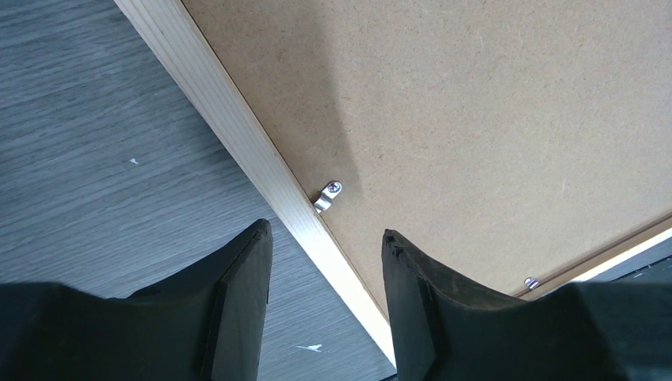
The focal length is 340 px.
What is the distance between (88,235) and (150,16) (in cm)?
10.3

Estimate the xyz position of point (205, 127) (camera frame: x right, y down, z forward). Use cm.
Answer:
(-5.4, -2.7, 14.3)

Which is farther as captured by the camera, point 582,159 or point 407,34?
point 582,159

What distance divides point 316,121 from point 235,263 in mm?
77

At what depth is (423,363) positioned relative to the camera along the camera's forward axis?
78 mm

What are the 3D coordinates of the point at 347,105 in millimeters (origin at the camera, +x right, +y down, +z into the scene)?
(5, -38, 151)

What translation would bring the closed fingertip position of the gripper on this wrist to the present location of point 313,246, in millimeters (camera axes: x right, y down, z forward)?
(-9, 11, 35)

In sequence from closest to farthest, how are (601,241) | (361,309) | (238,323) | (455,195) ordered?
(238,323) → (455,195) → (361,309) → (601,241)

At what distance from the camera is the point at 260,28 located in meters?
0.125

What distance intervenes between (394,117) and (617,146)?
15.9 centimetres

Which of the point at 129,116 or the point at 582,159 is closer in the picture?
the point at 129,116

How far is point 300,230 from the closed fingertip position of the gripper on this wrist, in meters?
0.030

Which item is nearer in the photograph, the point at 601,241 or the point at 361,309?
the point at 361,309

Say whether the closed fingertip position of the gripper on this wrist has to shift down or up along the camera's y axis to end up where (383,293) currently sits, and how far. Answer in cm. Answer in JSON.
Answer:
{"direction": "down", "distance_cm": 5.2}

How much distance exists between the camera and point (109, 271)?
16.9cm

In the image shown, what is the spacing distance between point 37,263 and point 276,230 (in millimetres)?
109

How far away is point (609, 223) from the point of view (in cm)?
26.2

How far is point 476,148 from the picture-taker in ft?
0.603

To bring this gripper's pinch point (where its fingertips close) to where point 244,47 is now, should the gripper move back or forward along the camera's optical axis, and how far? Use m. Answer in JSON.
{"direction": "back", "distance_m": 0.023}

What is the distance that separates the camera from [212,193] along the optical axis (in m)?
0.161

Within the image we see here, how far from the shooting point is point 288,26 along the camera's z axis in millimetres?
127

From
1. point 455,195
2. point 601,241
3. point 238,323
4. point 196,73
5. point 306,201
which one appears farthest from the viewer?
point 601,241

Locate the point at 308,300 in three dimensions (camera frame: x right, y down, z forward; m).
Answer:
(-0.018, 0.072, 0.226)

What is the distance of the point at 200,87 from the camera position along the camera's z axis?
12.4cm

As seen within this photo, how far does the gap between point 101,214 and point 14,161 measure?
3.6cm

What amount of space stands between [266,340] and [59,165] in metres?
0.166

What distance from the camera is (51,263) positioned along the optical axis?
0.515 ft
